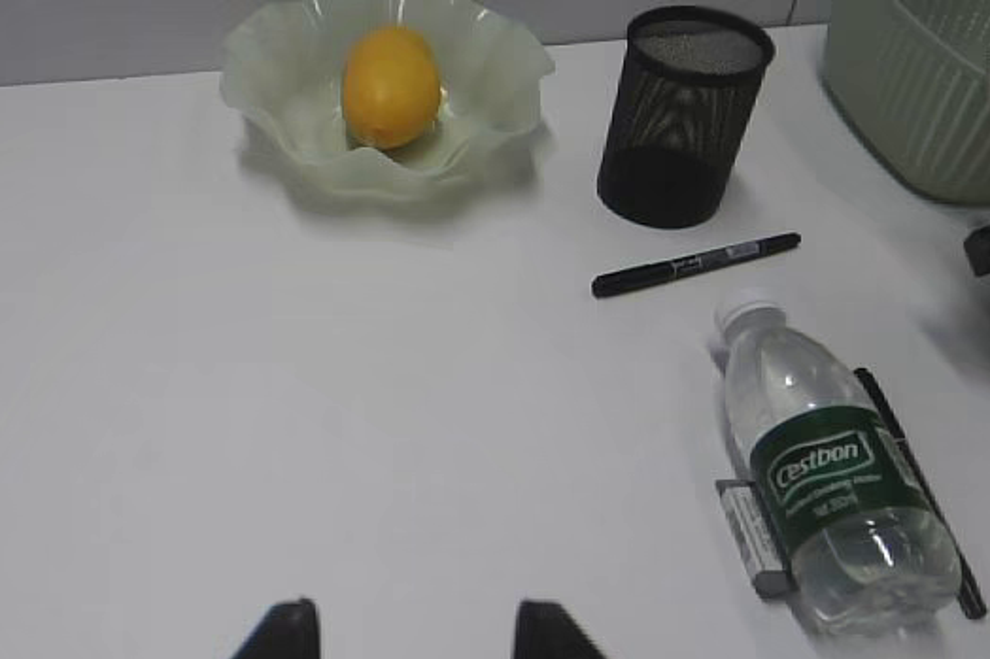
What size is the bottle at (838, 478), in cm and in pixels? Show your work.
True size ~ 16.1 cm
Opposite edges: (772, 302), (895, 627)
Apparent size = sqrt((895 - 772)**2 + (627 - 302)**2) = 347 px
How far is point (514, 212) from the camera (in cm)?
57.3
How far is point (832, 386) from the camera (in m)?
0.41
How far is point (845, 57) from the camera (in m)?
0.65
